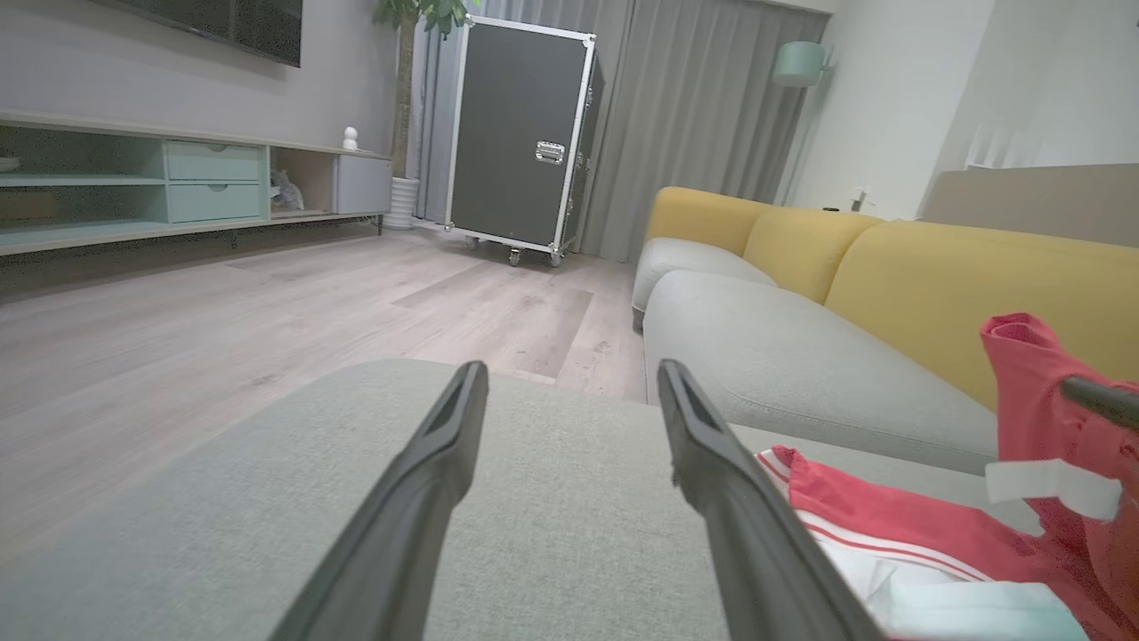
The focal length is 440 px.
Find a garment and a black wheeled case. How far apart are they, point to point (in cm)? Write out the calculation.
Garment: at (853, 525), depth ≈ 27.2 cm
Black wheeled case: at (521, 143), depth ≈ 247.4 cm
Gap in the image plane ≈ 131.9 cm
Depth gap = 247.4 - 27.2 = 220.2 cm
Distance = √(gap in the image plane² + depth gap²) = √(131.9² + 220.2²) = 256.7 cm
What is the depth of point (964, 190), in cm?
142.5
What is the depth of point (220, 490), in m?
0.26
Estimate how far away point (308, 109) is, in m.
2.39
